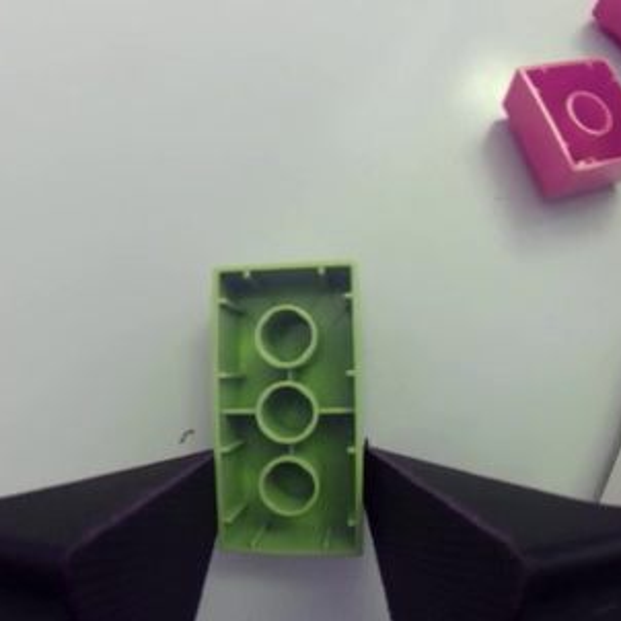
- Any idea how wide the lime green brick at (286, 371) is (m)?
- 0.030 m wide.
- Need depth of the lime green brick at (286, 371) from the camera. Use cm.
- Close to 9.9 cm.
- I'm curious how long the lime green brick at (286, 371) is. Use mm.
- Best guess, 62 mm.
